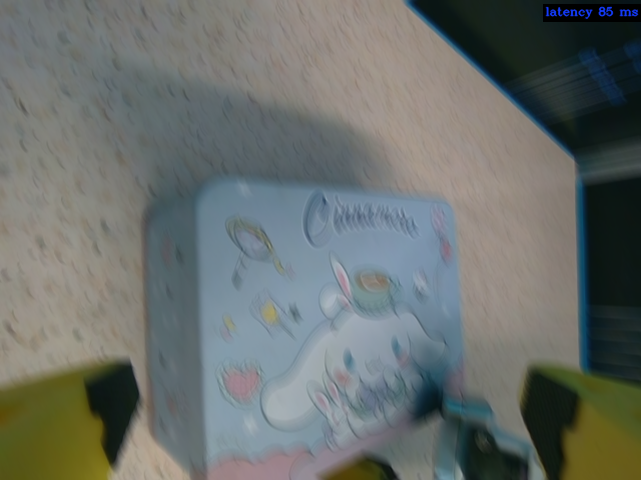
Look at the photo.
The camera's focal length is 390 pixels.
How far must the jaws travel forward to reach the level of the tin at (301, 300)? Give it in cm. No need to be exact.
approximately 7 centimetres
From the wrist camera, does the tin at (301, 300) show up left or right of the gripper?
left
